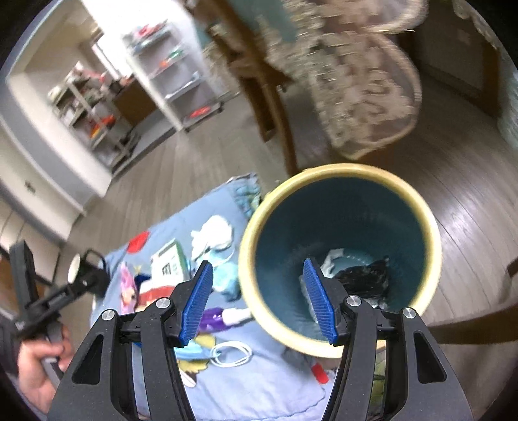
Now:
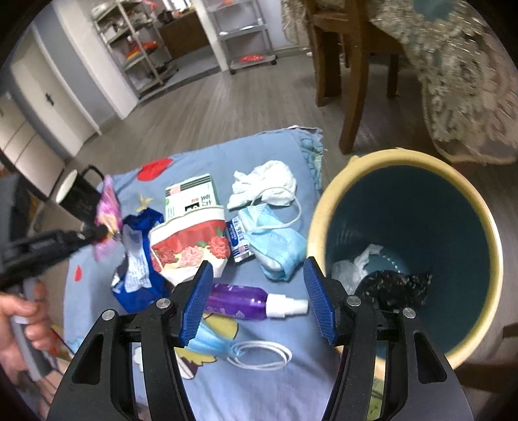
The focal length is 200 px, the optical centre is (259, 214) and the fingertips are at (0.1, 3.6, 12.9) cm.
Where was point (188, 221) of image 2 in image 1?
[165, 277]
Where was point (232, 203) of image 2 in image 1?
[194, 255]
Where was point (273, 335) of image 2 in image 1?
[236, 338]
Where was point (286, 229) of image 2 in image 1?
[226, 264]
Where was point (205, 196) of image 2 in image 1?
[173, 256]
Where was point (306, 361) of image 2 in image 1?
[263, 352]
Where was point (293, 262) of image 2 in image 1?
[233, 285]
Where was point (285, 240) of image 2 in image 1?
[225, 272]
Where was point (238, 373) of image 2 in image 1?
[222, 371]
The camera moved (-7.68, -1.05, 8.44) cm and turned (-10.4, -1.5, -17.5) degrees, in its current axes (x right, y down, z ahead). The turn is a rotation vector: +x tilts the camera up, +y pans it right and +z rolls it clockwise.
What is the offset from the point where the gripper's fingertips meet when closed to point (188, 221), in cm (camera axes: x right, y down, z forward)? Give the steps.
Same point in image 1: (165, 277)
Lens distortion: too large to triangulate
Estimated depth ~ 20.1 cm
Right of the camera ~ -7.5 cm
Down from the camera ~ 0.8 cm
From the fingertips = (right, down, depth) - fingertips = (-7.5, 0.8, 20.1) - (0.1, 3.6, 12.9) = (-7.6, -2.8, 7.2) cm
If I closed now, would that point be between the fingertips? no
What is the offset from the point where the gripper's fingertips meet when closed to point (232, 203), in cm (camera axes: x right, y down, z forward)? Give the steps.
Same point in image 1: (194, 255)
Lens distortion: too large to triangulate
Estimated depth ~ 25.0 cm
Right of the camera = (x - centre x) * depth / focal length = (232 - 259) * 25.0 / 200 = -3.4 cm
Down from the camera = (y - centre y) * depth / focal length = (203 - 214) * 25.0 / 200 = -1.4 cm
From the fingertips = (right, down, depth) - fingertips = (-3.4, -1.4, 25.0) - (0.1, 3.6, 12.9) = (-3.5, -5.0, 12.1) cm
If I closed now, would that point be between the fingertips? no
